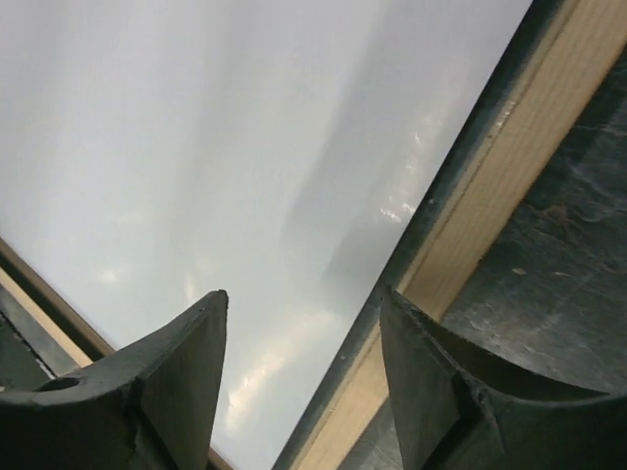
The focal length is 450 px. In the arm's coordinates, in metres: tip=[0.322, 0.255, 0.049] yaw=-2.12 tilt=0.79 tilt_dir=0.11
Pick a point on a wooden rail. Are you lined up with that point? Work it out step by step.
Wooden rail: at (493, 176)
Where the gripper would land if lowered vertically: (355, 266)
Offset right in the picture ≈ 0.051 m
Offset up in the picture ≈ 0.042 m
Picture right, in the arm's axes = (cos(yaw), sin(yaw)) = (cos(-2.12), sin(-2.12)) = (-0.522, -0.853)
Picture up, in the arm's axes = (-sin(yaw), cos(yaw)) = (0.853, -0.522)
Move = offset right × picture right + offset up × picture up = 0.051 × (-0.522, -0.853) + 0.042 × (0.853, -0.522) = (0.009, -0.065) m
Target = tip + move = (0.322, 0.255) + (0.009, -0.065) = (0.331, 0.190) m
Distance to move = √(0.009² + (-0.065)²) = 0.066 m
Lined up (within 0.02 m)? 0.066 ≥ 0.02, so no
